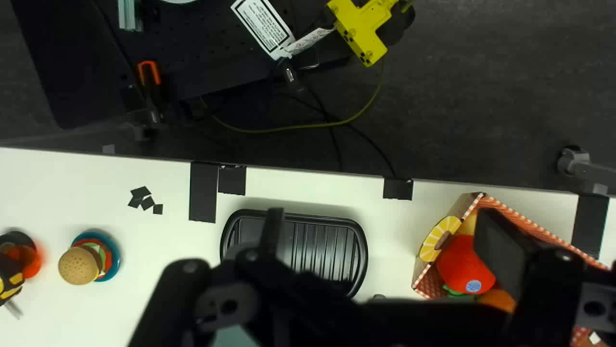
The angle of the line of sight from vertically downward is 13°.
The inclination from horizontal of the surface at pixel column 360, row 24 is 24°.
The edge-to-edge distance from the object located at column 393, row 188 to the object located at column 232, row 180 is 24 cm.
